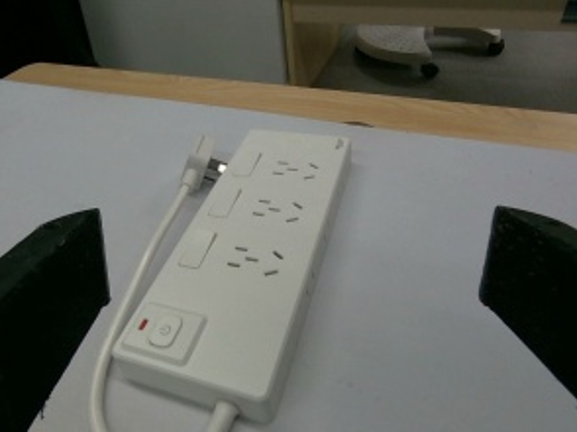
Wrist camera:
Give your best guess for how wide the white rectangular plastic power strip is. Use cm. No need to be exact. 9
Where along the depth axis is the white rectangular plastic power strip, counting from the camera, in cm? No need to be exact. 21
